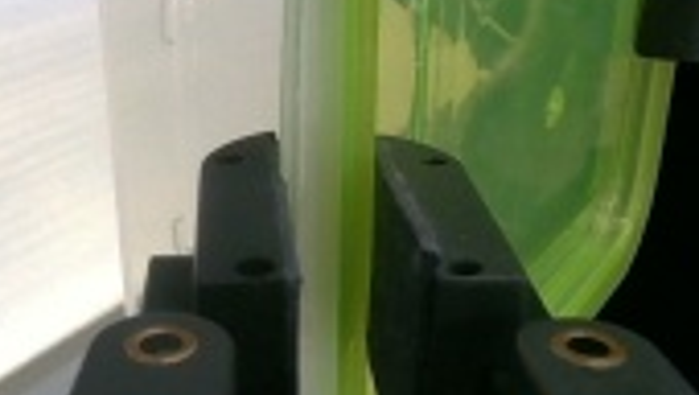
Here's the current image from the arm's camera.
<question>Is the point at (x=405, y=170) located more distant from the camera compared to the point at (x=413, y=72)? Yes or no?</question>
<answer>No</answer>
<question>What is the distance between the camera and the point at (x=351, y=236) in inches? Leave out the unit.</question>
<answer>4.1</answer>
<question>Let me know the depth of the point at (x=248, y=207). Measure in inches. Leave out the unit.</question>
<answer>3.8</answer>
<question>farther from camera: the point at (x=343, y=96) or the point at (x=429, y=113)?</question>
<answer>point at (x=429, y=113)</answer>
